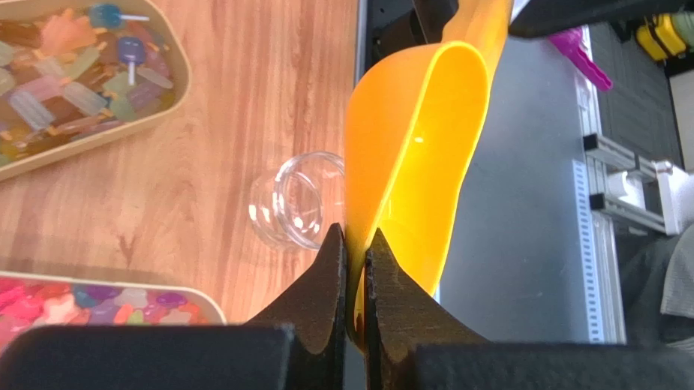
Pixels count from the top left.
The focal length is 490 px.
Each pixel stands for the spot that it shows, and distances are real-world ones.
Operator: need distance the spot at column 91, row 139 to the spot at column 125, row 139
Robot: 51mm
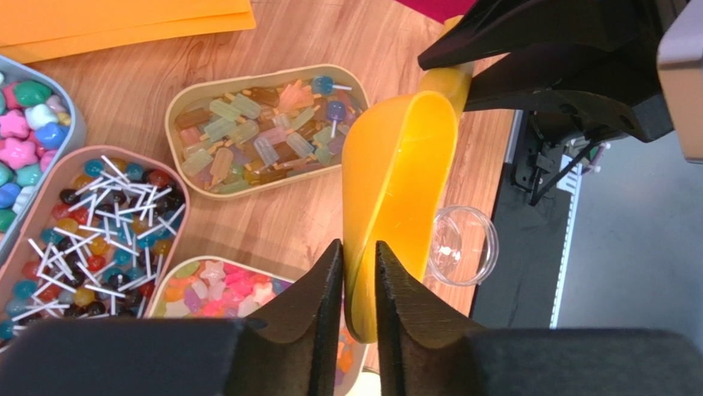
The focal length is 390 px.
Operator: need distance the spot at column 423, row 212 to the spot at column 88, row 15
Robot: 330mm
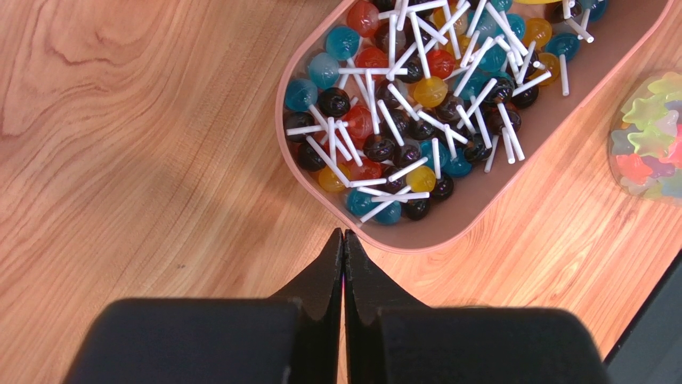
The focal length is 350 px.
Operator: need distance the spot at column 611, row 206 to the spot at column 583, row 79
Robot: 104mm
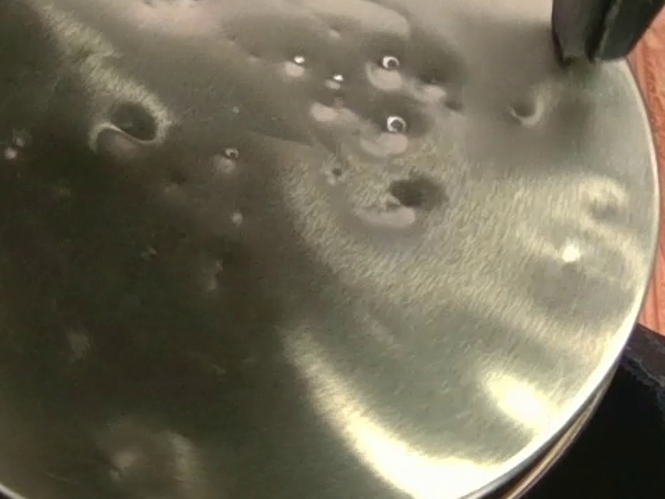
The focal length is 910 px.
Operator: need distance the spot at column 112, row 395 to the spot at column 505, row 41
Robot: 52mm
